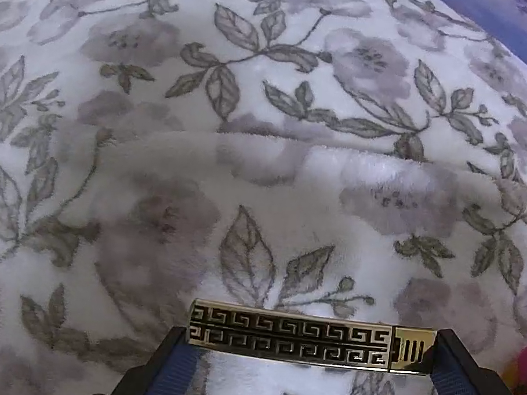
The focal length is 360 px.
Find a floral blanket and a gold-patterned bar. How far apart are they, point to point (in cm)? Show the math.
Floral blanket: pixel (174, 97), depth ≈ 18.7 cm
Gold-patterned bar: pixel (265, 334), depth ≈ 10.3 cm
Gap across the image ≈ 12.7 cm
Depth gap = 18.7 - 10.3 = 8.4 cm
Total distance = √(gap across the image² + depth gap²) = √(12.7² + 8.4²) = 15.2 cm
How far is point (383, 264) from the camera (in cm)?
18.3
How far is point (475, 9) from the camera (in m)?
0.28
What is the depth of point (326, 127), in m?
0.20
